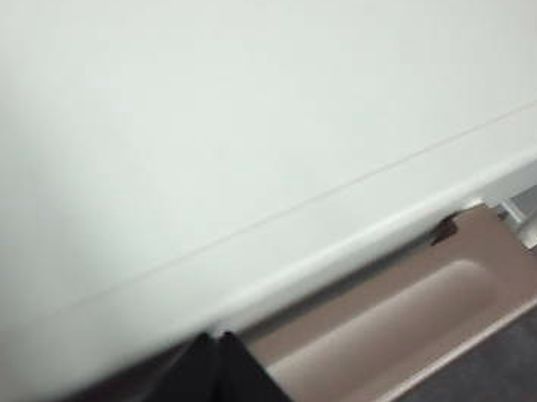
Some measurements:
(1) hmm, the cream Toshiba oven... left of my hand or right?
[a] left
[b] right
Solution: a
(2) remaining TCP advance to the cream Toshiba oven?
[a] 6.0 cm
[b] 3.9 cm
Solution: b
